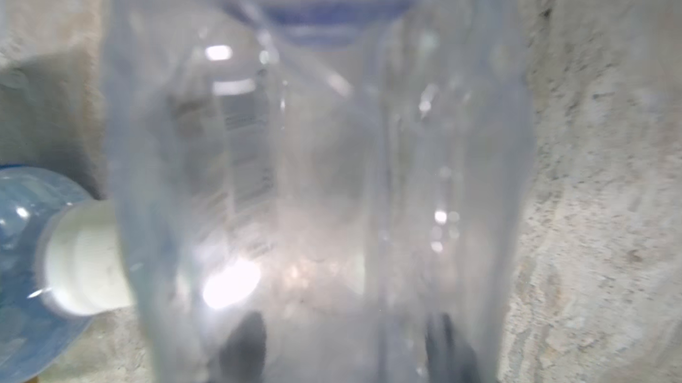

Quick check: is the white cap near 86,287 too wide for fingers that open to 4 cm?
Nope

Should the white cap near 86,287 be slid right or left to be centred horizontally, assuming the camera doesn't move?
right

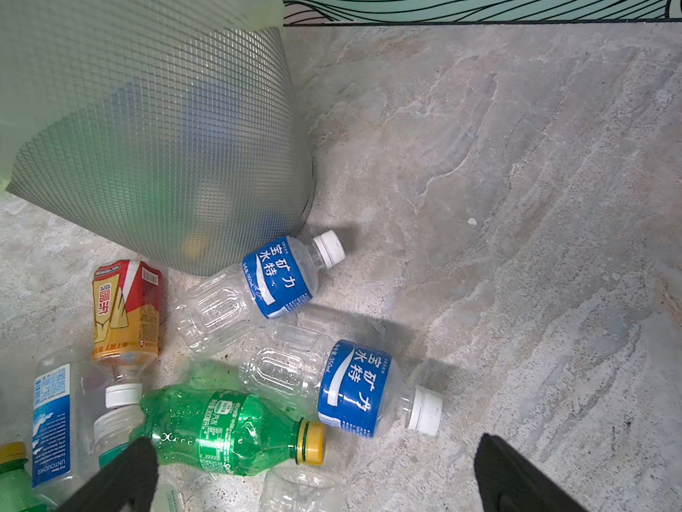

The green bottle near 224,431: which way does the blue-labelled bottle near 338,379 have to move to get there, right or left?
left

